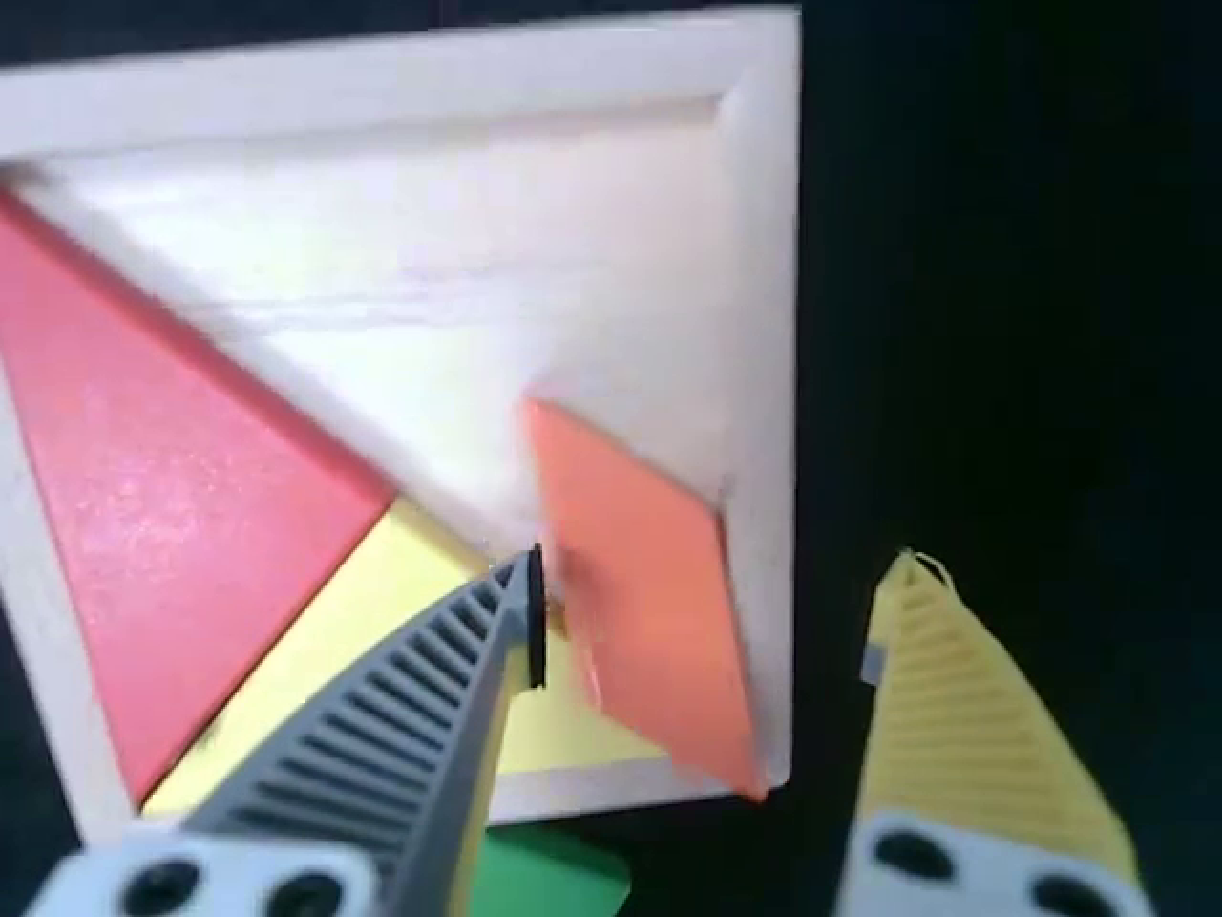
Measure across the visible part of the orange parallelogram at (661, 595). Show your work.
Physical span ≈ 2.8 cm
Endpoints: (562, 613), (729, 583)
Apparent span = √((729 - 562)² + (613 - 583)²) = 170 px
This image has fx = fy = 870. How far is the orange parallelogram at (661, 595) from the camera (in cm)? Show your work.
Distance = focal length × physical span / apparent span = 870 × 2.8 / 170 = 14.3 cm
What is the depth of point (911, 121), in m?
0.125
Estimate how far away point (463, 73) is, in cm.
11.6
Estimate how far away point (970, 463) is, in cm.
14.2
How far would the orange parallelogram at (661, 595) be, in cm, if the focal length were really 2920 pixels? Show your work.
Distance = focal length × physical span / apparent span = 2920 × 2.8 / 170 = 48.1 cm
